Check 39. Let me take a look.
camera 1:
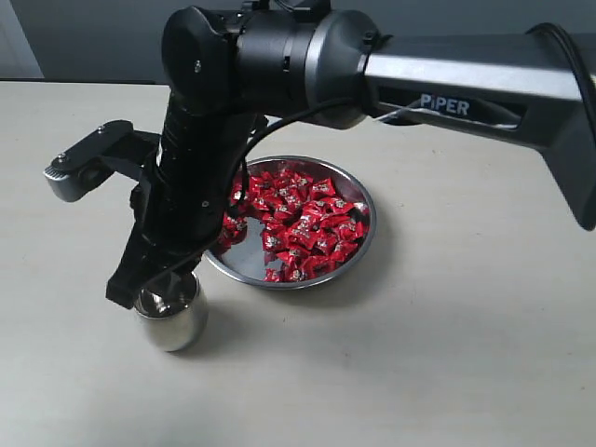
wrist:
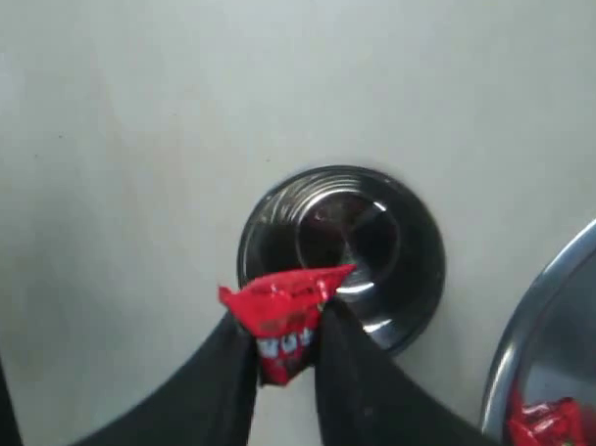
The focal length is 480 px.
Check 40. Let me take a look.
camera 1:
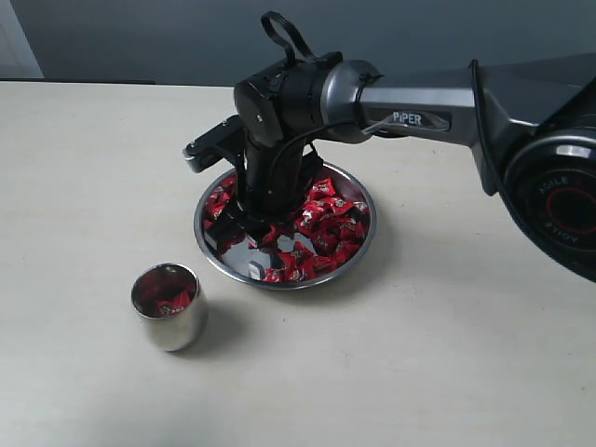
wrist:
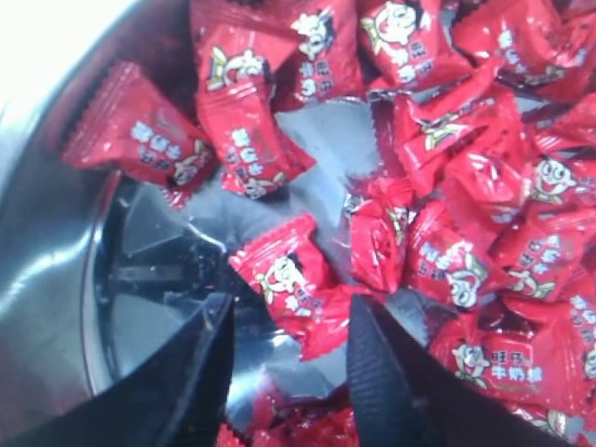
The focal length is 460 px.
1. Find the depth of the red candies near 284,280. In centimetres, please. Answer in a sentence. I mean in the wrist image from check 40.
The distance between the lens and the red candies near 284,280 is 14 centimetres.
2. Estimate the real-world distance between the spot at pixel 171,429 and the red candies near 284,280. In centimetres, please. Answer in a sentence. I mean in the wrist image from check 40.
The Euclidean distance from the spot at pixel 171,429 to the red candies near 284,280 measures 8 centimetres.
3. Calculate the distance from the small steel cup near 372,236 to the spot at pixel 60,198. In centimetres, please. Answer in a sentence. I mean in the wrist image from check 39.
The small steel cup near 372,236 and the spot at pixel 60,198 sit about 16 centimetres from each other.
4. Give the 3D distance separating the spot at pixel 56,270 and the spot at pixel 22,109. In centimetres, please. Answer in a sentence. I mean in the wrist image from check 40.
The distance from the spot at pixel 56,270 to the spot at pixel 22,109 is 5 centimetres.
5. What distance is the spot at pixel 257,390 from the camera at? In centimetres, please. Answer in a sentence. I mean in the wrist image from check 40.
The z-distance from the camera to the spot at pixel 257,390 is 15 centimetres.
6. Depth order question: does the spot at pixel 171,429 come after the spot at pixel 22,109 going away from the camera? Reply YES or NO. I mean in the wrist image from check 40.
NO
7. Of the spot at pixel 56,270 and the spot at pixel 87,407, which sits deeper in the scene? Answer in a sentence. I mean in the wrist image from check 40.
Of the spot at pixel 56,270 and the spot at pixel 87,407, the one sitting further away is the spot at pixel 56,270.
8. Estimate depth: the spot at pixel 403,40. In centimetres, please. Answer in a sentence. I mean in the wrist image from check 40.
Looking through the camera, the spot at pixel 403,40 is about 12 centimetres away.
